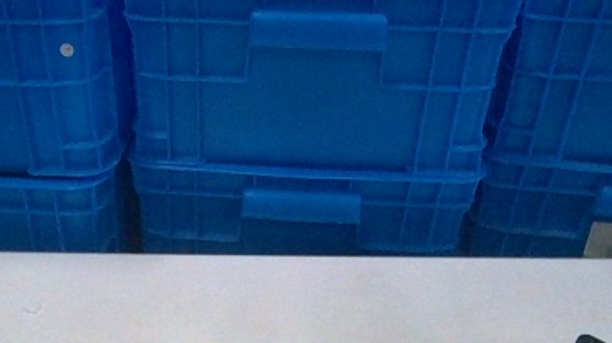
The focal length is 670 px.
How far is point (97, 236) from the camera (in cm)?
59.1
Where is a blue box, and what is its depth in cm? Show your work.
Location: (329, 70)
Endpoints: (133, 33), (503, 44)
Apparent size = √((503 − 133)² + (44 − 33)²) = 370 px
Actual size ≈ 29.3 cm
Depth = focal length × actual size / apparent size = 670 × 29.3 / 370 = 53.1 cm
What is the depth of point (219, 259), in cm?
56.2
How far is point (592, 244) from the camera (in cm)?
64.7
